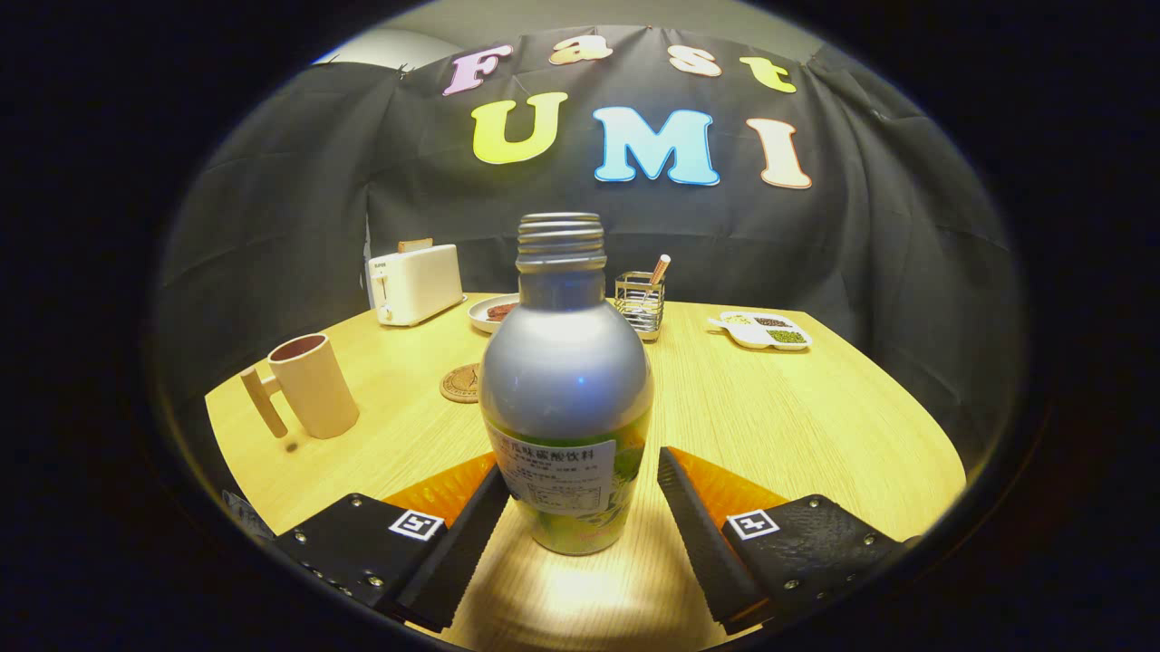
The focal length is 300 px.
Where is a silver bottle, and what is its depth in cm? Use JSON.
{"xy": [565, 380], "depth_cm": 7.9}
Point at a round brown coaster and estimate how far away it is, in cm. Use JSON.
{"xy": [461, 383], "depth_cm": 30.5}
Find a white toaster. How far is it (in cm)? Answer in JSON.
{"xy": [414, 283], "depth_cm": 54.2}
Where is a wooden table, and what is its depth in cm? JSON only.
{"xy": [779, 417], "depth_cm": 23.3}
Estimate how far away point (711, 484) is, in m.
0.099
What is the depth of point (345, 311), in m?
0.856
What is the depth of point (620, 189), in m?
0.662
